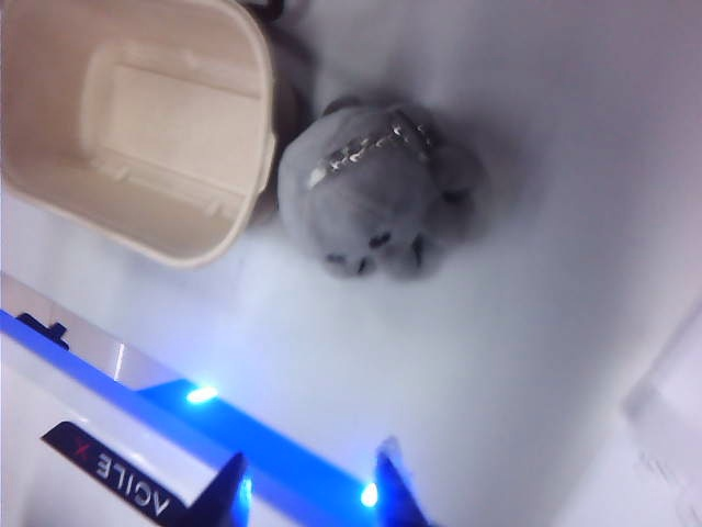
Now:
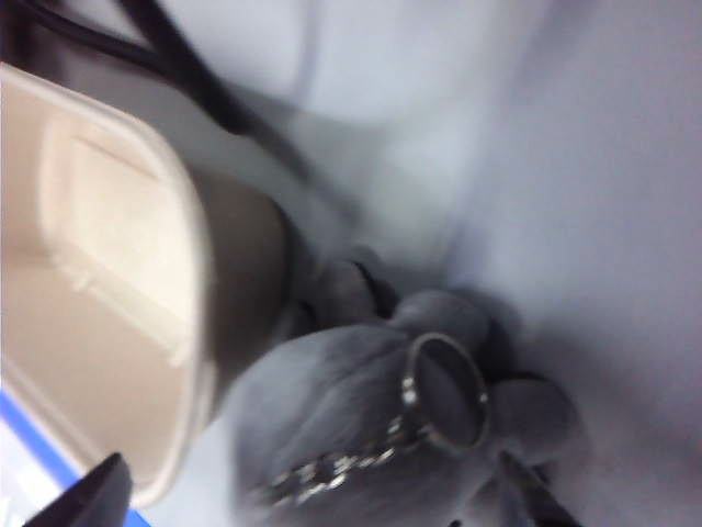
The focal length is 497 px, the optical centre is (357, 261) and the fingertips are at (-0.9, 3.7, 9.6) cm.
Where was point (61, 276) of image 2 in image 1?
[99, 173]
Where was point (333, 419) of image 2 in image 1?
[356, 128]
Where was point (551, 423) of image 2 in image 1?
[468, 165]
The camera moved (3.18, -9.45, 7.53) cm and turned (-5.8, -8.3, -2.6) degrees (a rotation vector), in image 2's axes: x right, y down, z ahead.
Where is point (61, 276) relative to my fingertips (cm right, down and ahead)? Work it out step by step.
In image 1: (99, 173)
Lens distortion: small
With the camera's turn undone = (99, 173) rotated by (5.8, 8.3, 2.6) degrees = (185, 117)
Parallax in y = 117 - 276 = -159 px
Pixels from centre = 117 - 261 = -144 px
Depth = (focal length × move down - pixels from centre × move ahead) / parallax = (497 × (-9.45) - (-144) × 7.53) / (-159) = (-4696.65 - (-1084.32)) / (-159) = -3612.33 / (-159) = 22.7 cm
Right of the camera ≈ -13.3 cm
Down from the camera ≈ 0.6 cm
From the fingertips = (right, down, depth) - fingertips = (-13.3, 0.6, 22.7) - (-0.9, 3.7, 9.6) = (-12.4, -3.1, 13.1) cm
Is that point where the fingertips would close? no
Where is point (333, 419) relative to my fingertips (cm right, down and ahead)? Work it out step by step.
In image 1: (356, 128)
Lens distortion: small
With the camera's turn undone = (356, 128) rotated by (5.8, 8.3, 2.6) degrees = (437, 72)
Parallax in y = 72 - 419 = -347 px
Pixels from centre = 72 - 261 = -189 px
Depth = (focal length × move down - pixels from centre × move ahead) / parallax = (497 × (-9.45) - (-189) × 7.53) / (-347) = (-4696.65 - (-1423.17)) / (-347) = -3273.48 / (-347) = 9.4 cm
Right of the camera = (x - centre x) × depth / focal length = (333 - 357) × 9.4 / 497 = -0.5 cm
Down from the camera = (y - centre y) × depth / focal length = (419 - 261) × 9.4 / 497 = 3.0 cm
From the fingertips = (right, down, depth) - fingertips = (-0.5, 3.0, 9.4) - (-0.9, 3.7, 9.6) = (0.4, -0.7, -0.2) cm
Is that point where the fingertips would close? yes
